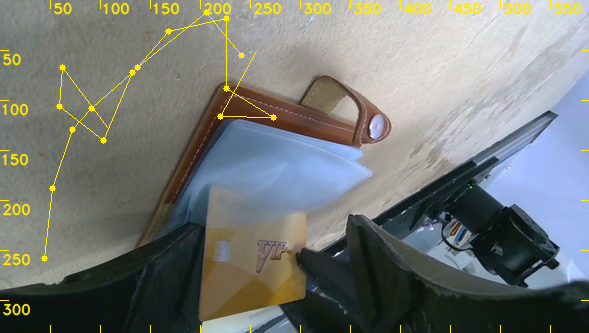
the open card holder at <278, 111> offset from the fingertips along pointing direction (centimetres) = 2
